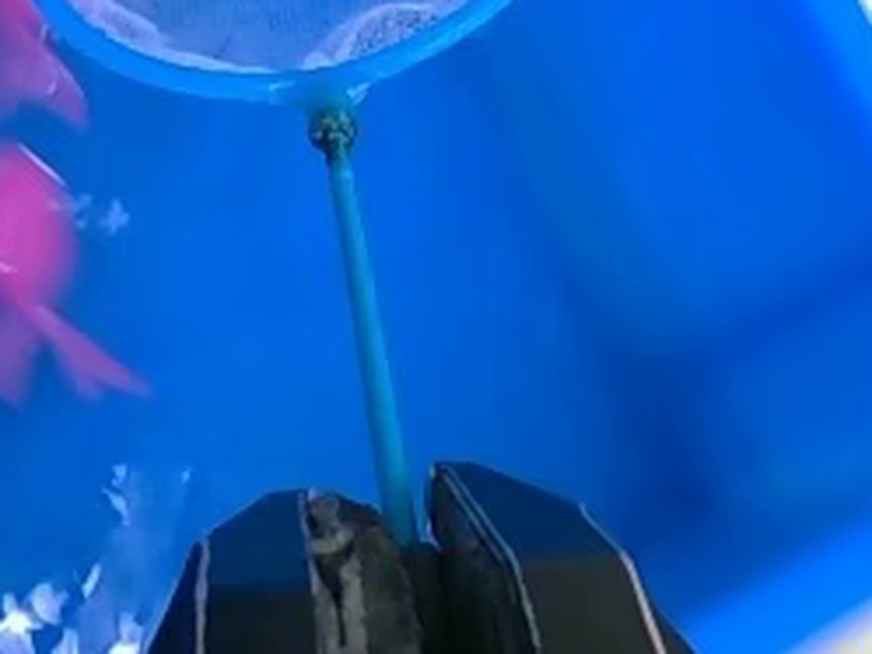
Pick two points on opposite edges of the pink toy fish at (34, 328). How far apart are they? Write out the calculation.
Physical size ~ 3.2 cm
Edge pixels: (16, 399), (69, 200)
Apparent size = sqrt((69 - 16)**2 + (399 - 200)**2) = 206 px
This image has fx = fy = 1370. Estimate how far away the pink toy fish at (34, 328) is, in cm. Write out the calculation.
Depth = focal length * physical size / apparent size = 1370 * 3.2 / 206 = 21.3 cm
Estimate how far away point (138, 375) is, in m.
0.205
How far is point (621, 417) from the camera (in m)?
0.226
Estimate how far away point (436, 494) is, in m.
0.089
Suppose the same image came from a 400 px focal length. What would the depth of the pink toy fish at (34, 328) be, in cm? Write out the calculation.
Depth = focal length * physical size / apparent size = 400 * 3.2 / 206 = 6.2 cm
